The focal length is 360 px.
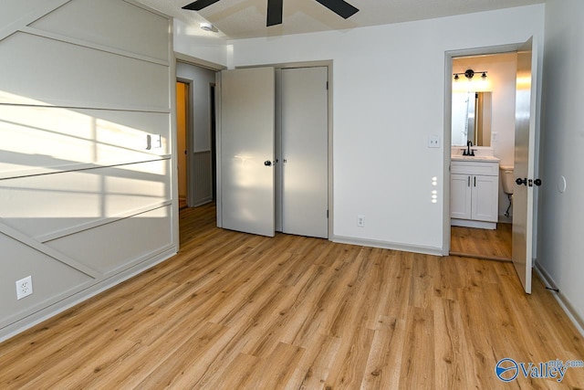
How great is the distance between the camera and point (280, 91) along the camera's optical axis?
4.43 m

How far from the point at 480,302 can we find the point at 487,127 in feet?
10.8

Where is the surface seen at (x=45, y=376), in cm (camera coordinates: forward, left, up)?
(191, 130, -96)

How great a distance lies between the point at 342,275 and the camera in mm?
3279

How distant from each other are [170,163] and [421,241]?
2.74m

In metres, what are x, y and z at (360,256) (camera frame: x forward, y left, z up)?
(3.79, -0.72, -0.64)

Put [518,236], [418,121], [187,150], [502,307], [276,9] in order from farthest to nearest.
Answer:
[187,150] > [418,121] > [518,236] > [502,307] > [276,9]

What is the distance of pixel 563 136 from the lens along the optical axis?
2.75 meters

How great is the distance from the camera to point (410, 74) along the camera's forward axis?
3.73m

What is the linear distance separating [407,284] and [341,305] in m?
0.71

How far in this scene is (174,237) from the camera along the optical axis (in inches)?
149

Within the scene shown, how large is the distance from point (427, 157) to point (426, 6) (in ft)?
4.62

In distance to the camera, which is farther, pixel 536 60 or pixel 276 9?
pixel 536 60

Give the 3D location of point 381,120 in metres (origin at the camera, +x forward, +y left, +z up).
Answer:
(3.90, -0.97, 0.81)

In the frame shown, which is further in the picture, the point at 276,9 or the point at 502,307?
the point at 502,307

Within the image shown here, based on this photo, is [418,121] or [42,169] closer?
[42,169]

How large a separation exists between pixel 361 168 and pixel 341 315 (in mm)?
1950

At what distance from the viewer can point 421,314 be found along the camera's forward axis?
2559mm

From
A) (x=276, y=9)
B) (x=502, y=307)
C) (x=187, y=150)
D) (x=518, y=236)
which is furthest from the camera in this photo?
(x=187, y=150)

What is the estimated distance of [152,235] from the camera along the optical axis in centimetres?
346

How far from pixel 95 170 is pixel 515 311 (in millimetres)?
3277

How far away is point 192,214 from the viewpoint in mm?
5715

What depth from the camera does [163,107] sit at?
3490 mm
